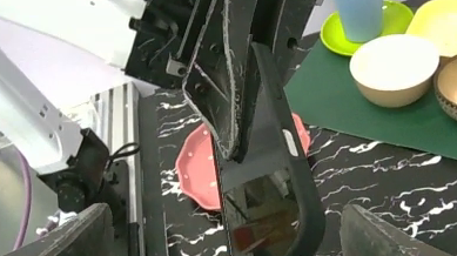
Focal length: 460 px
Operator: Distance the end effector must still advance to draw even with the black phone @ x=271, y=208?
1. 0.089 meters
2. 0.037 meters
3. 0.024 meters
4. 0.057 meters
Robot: 2
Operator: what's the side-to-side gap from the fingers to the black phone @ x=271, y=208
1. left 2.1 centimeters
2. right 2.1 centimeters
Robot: 2
